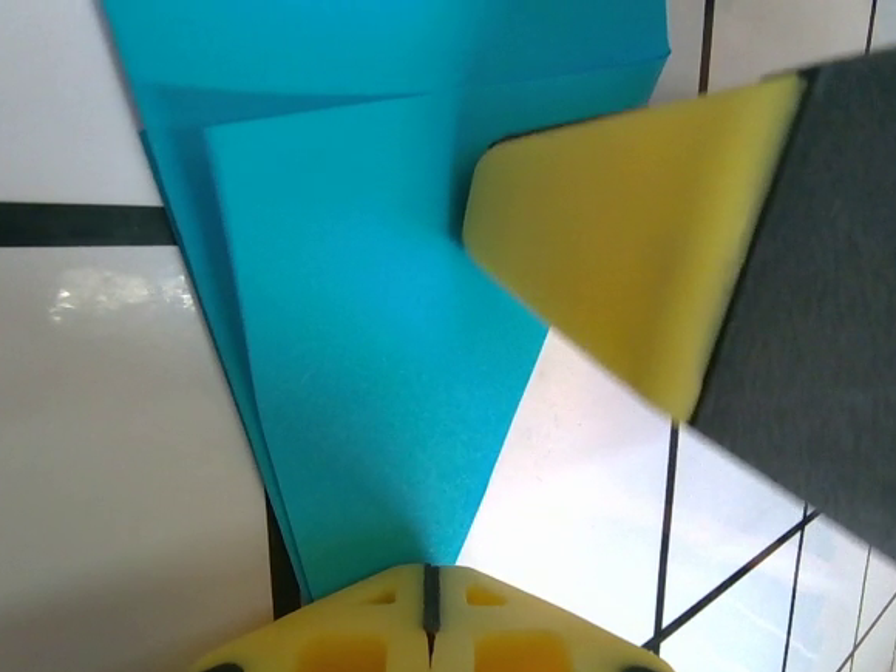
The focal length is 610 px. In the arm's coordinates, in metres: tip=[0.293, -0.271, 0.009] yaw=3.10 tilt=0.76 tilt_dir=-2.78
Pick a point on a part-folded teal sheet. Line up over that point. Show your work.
Part-folded teal sheet: pixel (320, 130)
Spot straight below the gripper: (420, 590)
Error right in the image ≈ -0.017 m
Error up in the image ≈ 0.065 m
Image right, in the arm's axes = (cos(yaw), sin(yaw)) = (cos(3.10), sin(3.10)) = (-0.999, 0.042)
Image up, in the arm's axes = (-sin(yaw), cos(yaw)) = (-0.042, -0.999)
Move = error right × image right + error up × image up = -0.017 × (-0.999, 0.042) + 0.065 × (-0.042, -0.999) = (0.014, -0.066) m
Goal = tip + move = (0.293, -0.271) + (0.014, -0.066) = (0.307, -0.337) m
Length of the move = √(0.014² + (-0.066)²) = 0.067 m
Lined up already (within 0.02 m)? 0.067 ≥ 0.02, so no
